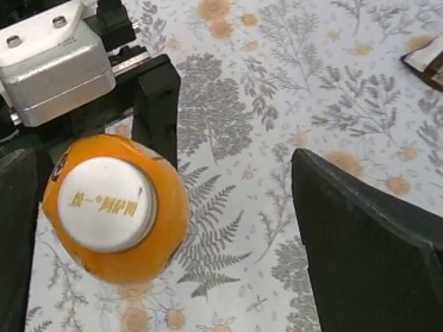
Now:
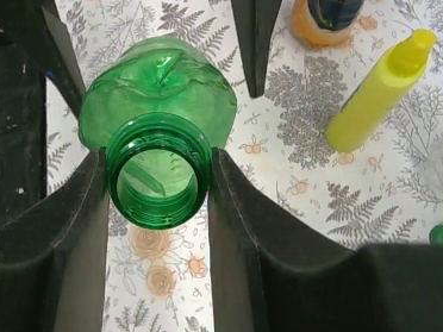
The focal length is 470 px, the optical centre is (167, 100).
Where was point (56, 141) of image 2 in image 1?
[36, 317]
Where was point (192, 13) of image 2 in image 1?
[194, 170]
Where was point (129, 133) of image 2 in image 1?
moved
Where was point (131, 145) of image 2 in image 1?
moved
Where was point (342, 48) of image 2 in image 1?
hidden
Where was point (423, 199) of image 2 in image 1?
out of view
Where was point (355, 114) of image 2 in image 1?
out of view
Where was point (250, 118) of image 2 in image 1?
[255, 304]
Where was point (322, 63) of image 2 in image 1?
hidden
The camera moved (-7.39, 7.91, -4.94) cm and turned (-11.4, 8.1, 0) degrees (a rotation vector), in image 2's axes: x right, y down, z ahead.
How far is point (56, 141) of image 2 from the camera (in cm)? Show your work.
Match in image 1: (36, 317)
Lens distortion: small
With the camera's turn undone = (36, 317) rotated by (11.4, -8.1, 0) degrees = (-27, 219)
Disparity in x = -27 - 56 = -83 px
Pixels from centre = -27 - 167 = -194 px
Depth = (focal length * move right - pixels from centre * move ahead) / disparity = (470 * (-7.39) - (-194) * (-4.94)) / (-83) = (-3473.3 - 958.36) / (-83) = -4431.66 / (-83) = 53.4 cm
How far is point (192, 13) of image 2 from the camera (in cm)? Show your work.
Match in image 1: (194, 170)
Lens distortion: small
With the camera's turn undone = (194, 170) rotated by (11.4, -8.1, 0) degrees = (127, 76)
Disparity in x = 127 - 192 = -65 px
Pixels from centre = 127 - 167 = -40 px
Depth = (focal length * move right - pixels from centre * move ahead) / disparity = (470 * (-7.39) - (-40) * (-4.94)) / (-65) = (-3473.3 - 197.6) / (-65) = -3670.9 / (-65) = 56.5 cm
